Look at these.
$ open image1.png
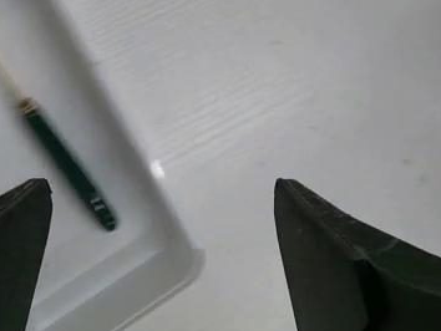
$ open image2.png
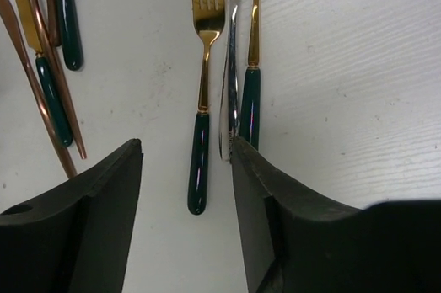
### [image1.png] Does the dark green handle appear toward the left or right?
Left.

